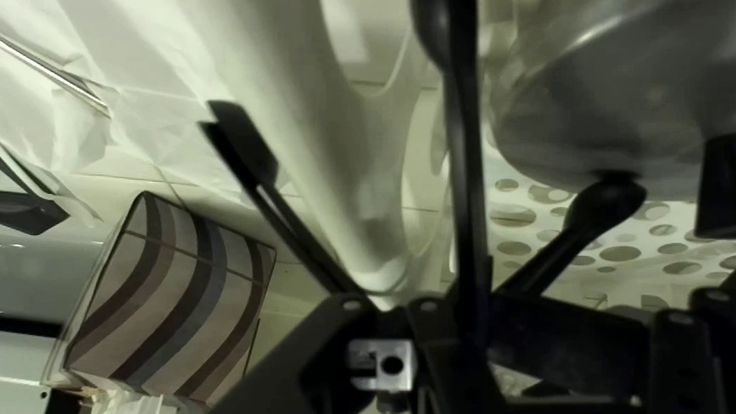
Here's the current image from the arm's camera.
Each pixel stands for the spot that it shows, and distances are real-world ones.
Operator: Distance of the spot at x=241, y=310 relative to the spot at x=732, y=86? Round it. Tell me briefly.
Robot: Looks like 13 in.
Operator: What's the length of the vector from the spot at x=459, y=289 to the spot at x=173, y=161? Round it. Tell me briefly.
Robot: Looks like 8 in.
Operator: Which has the larger depth value, the spot at x=265, y=247 or the spot at x=732, y=86? Tell me briefly.
Robot: The spot at x=265, y=247, by depth.
Operator: Is the spot at x=222, y=277 farther from the camera than the spot at x=205, y=91? (yes/no)
Robot: yes
Operator: Work out whether the spot at x=173, y=161 or the spot at x=241, y=310 is the more distant one. Answer in a sentence.
Robot: It would be the spot at x=241, y=310.
Operator: Report the depth value at the spot at x=459, y=289. Round it. Answer in a sentence.
Robot: The camera is 5 in from the spot at x=459, y=289.
Operator: How much is the distance from the spot at x=265, y=247 to the spot at x=222, y=277? Round it. Tell me briefly.
Robot: 2 in or so.
